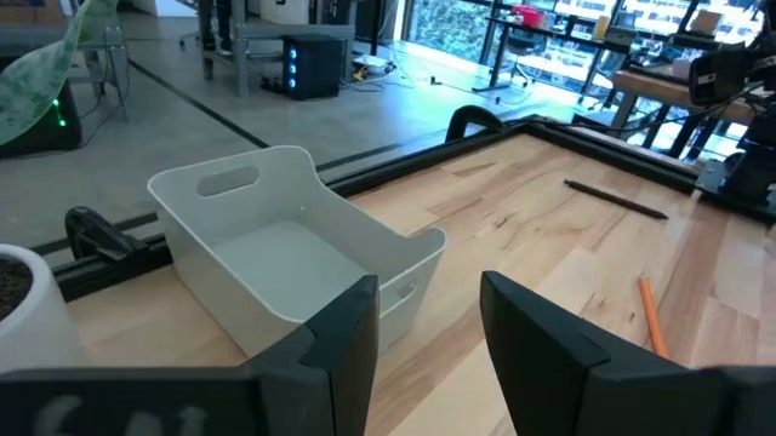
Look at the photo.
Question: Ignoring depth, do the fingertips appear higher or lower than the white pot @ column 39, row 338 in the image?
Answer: higher

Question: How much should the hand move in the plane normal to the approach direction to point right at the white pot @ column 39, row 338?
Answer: left 18.1cm, down 6.2cm

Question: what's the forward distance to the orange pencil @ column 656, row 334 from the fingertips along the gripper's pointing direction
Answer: approximately 18.9cm

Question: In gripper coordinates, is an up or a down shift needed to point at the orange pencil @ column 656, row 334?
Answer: down

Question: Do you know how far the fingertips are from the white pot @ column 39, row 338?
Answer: approximately 20.1cm

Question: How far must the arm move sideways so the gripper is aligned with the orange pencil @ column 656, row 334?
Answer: right 22.0cm

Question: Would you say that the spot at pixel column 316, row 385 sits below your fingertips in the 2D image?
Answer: yes

